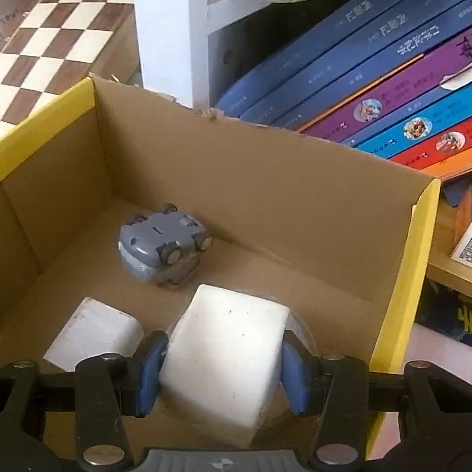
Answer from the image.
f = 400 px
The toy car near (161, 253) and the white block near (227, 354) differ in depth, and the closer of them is the white block.
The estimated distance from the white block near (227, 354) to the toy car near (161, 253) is 122 mm.
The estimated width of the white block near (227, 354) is 38 mm.
